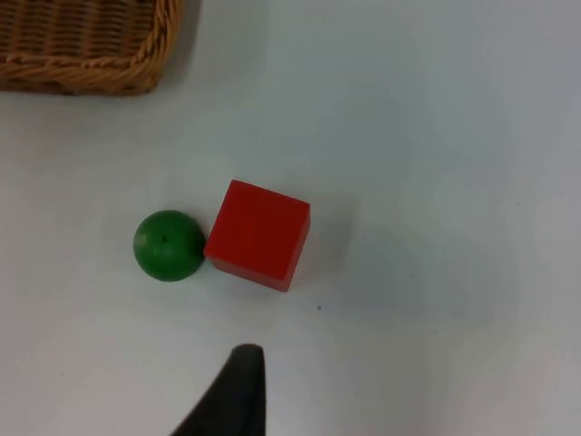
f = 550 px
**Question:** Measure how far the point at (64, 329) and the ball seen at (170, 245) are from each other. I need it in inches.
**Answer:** It's about 3.7 in.

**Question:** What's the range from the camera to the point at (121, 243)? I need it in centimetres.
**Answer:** Looks like 36.9 cm.

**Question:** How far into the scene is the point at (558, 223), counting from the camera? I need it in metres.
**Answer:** Looks like 0.367 m.

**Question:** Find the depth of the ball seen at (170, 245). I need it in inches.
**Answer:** 12.8 in, roughly.

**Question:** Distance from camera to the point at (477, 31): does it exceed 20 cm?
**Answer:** yes

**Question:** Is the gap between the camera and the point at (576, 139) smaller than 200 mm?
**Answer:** no

